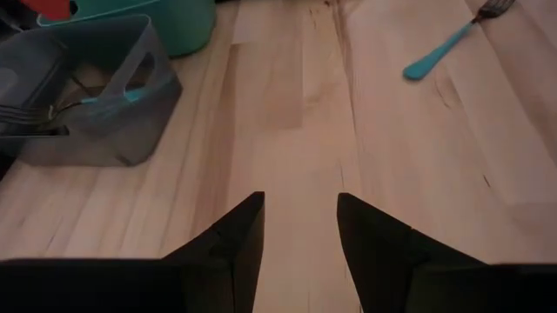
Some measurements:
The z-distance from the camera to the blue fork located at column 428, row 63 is 273 mm.
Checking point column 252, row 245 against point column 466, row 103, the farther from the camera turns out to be point column 466, row 103.
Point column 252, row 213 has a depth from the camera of 84 mm.
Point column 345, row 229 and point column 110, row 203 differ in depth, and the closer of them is point column 345, row 229.
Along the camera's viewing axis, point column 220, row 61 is 348 mm out.
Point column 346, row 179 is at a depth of 225 mm.
